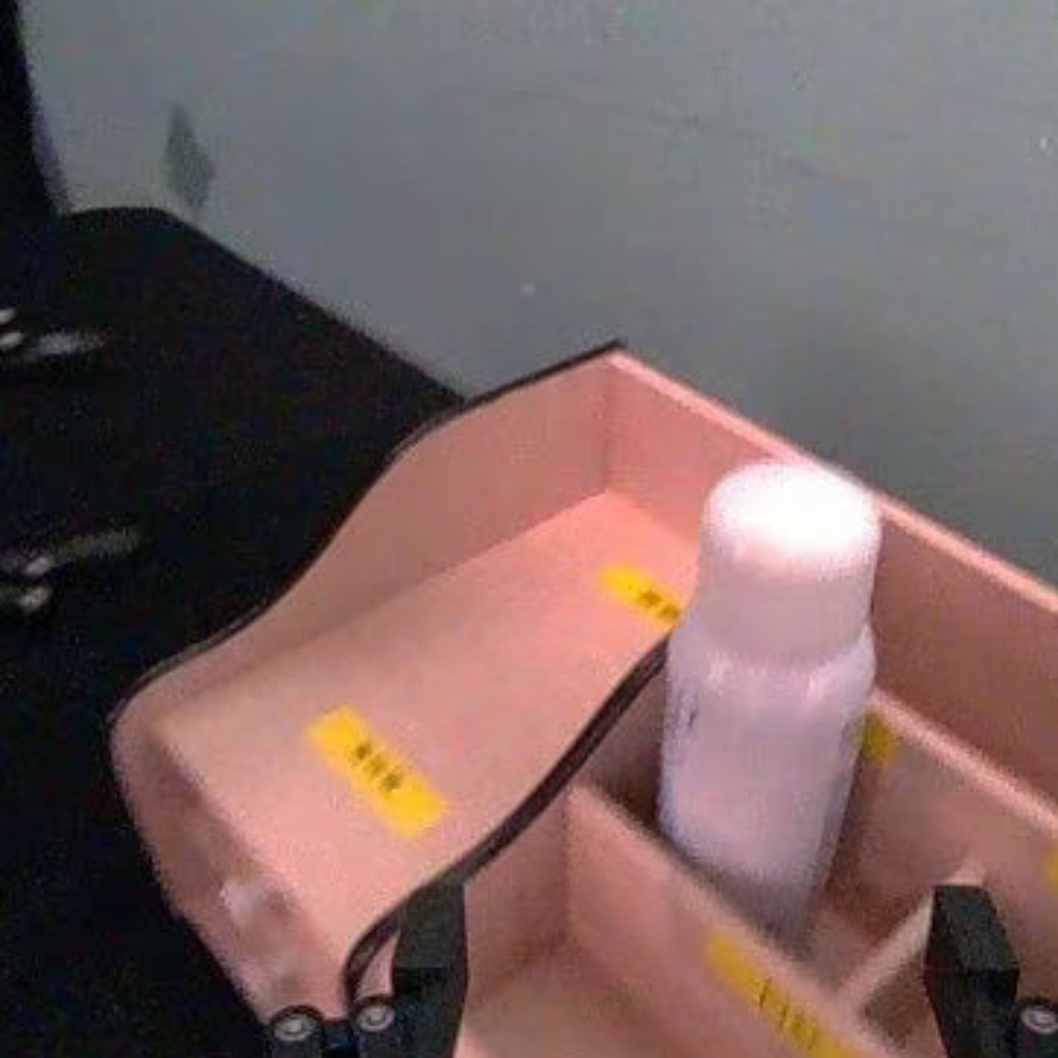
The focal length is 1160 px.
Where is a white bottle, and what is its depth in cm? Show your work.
Position in the image: (773, 644)
Edge pixels: (669, 676), (863, 717)
Size in the image = √((863 − 669)² + (717 − 676)²) = 198 px
Physical size ≈ 4.1 cm
Depth = focal length × physical size / size in the image = 1160 × 4.1 / 198 = 24.0 cm
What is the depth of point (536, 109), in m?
0.486
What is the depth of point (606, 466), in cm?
40.2
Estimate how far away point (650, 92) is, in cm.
43.8
